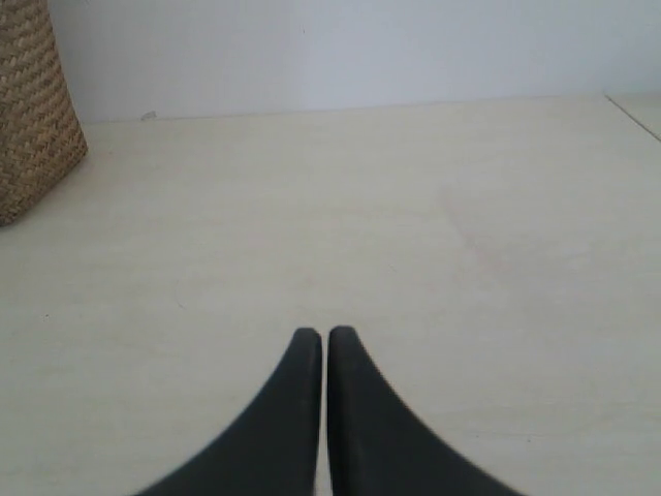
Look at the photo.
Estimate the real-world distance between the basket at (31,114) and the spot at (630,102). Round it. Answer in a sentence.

They're about 66 centimeters apart.

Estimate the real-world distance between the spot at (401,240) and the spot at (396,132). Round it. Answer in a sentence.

They're about 21 centimeters apart.

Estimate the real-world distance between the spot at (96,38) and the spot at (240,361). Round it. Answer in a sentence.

They're about 46 centimeters apart.

